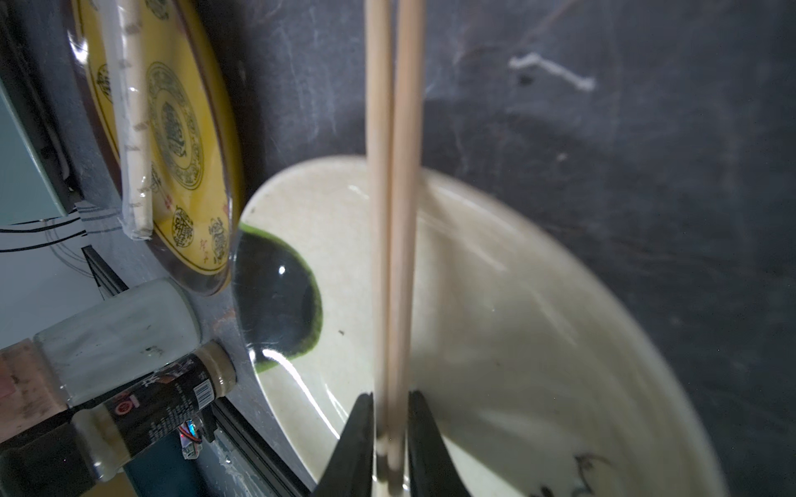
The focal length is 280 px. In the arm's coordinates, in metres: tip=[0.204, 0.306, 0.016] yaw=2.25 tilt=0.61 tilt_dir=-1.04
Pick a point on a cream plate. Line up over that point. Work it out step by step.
Cream plate: at (538, 344)
Spot straight below the gripper: (405, 387)
Gap right in the picture ≈ 0.038 m
Gap up in the picture ≈ 0.041 m
Picture right, in the arm's axes = (cos(yaw), sin(yaw)) = (cos(2.25), sin(2.25)) = (-0.628, 0.778)
Picture up, in the arm's axes = (-sin(yaw), cos(yaw)) = (-0.778, -0.628)
Move = gap right * picture right + gap up * picture up = 0.038 * (-0.628, 0.778) + 0.041 * (-0.778, -0.628) = (-0.056, 0.004) m
Target = tip + move = (0.204, 0.306) + (-0.056, 0.004) = (0.148, 0.310) m
Distance to move = sqrt((-0.056)^2 + 0.004^2) = 0.056 m
Lined up before moving (within 0.02 m)? 0.056 >= 0.02, so no
